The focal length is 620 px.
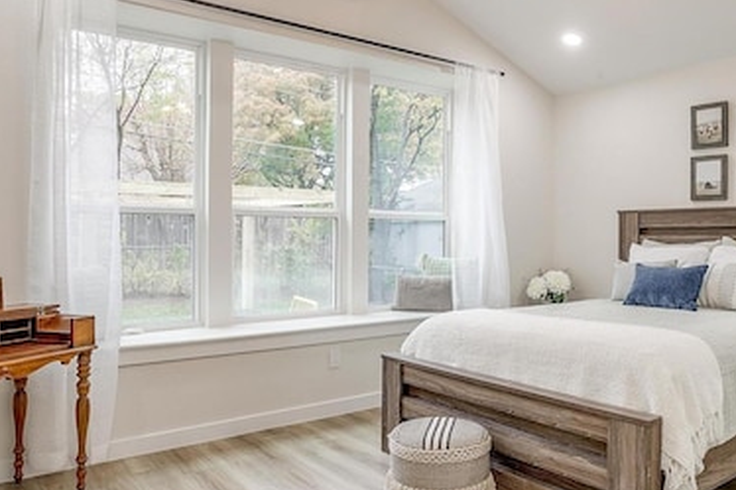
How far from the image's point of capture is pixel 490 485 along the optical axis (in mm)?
2467

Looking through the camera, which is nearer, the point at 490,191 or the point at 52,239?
the point at 52,239

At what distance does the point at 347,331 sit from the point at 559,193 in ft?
7.46

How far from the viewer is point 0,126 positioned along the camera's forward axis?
3.09 metres

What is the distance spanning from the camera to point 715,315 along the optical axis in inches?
119

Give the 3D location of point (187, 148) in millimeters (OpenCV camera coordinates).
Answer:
(-1071, -588, 3977)

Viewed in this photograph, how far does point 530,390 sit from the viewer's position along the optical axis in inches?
97.0

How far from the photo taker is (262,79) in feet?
13.8

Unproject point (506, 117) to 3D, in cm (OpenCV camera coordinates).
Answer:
(112, -102, 486)

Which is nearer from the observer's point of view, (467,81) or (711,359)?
(711,359)

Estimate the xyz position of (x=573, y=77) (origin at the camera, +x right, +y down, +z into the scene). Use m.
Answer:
(1.64, -1.32, 4.76)

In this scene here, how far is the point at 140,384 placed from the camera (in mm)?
3425

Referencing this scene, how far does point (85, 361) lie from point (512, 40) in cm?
351

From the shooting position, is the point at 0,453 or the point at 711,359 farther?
the point at 0,453

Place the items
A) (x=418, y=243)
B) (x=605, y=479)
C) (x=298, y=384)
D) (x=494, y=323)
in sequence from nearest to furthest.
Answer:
(x=605, y=479)
(x=494, y=323)
(x=298, y=384)
(x=418, y=243)

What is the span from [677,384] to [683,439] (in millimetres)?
195

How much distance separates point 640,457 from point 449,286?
2.62 meters

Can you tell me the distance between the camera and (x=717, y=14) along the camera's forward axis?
11.7 feet

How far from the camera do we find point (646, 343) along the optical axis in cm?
228

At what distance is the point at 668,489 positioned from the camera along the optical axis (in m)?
2.08

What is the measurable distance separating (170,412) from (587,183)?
343 cm

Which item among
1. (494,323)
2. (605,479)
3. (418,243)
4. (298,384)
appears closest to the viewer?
(605,479)

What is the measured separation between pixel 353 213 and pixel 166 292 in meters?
1.32
